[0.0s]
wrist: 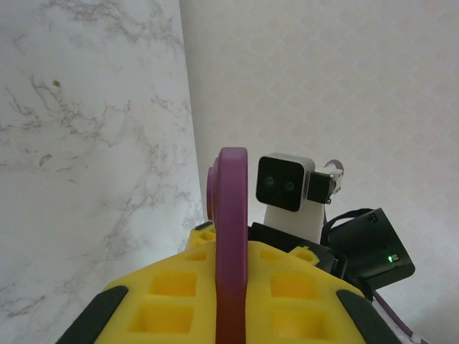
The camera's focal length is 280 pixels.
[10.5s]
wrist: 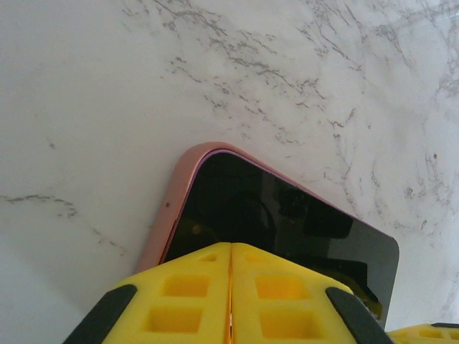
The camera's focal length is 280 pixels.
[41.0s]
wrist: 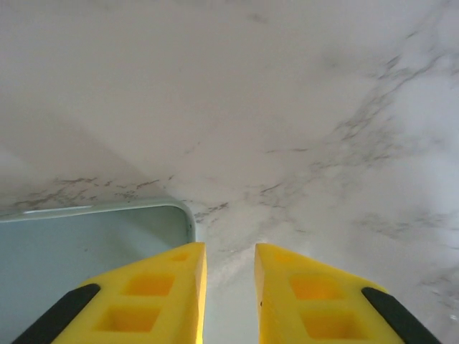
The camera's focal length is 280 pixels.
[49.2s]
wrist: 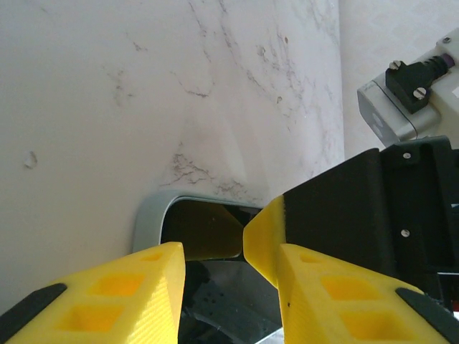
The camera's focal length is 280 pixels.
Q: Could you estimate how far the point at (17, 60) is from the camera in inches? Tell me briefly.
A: Around 2.7 inches.
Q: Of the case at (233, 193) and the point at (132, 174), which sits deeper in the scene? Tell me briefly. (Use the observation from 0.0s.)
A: Farther: the point at (132, 174)
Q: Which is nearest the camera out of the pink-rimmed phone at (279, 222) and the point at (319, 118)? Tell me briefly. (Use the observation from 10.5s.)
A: Should be the pink-rimmed phone at (279, 222).
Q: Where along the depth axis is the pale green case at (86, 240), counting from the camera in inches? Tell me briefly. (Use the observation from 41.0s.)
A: Maybe 4.5 inches.
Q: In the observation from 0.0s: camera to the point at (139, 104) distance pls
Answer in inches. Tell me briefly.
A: Estimated at 15.0 inches.
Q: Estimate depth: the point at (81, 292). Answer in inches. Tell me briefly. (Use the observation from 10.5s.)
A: Maybe 3.1 inches.
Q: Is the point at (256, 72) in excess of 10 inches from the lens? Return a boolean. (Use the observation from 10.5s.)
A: False
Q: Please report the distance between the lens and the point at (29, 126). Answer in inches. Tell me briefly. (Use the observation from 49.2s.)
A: Around 2.8 inches.
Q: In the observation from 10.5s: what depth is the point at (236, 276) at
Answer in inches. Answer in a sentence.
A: The depth is 2.7 inches.
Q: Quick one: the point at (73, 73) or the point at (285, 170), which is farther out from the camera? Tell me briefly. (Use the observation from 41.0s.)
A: Probably the point at (285, 170).
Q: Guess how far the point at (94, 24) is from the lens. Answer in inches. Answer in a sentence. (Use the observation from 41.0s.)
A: That's 4.4 inches.
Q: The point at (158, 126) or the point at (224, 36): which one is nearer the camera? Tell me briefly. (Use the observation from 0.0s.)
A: The point at (158, 126).
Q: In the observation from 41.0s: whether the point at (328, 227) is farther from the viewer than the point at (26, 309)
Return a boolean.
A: True
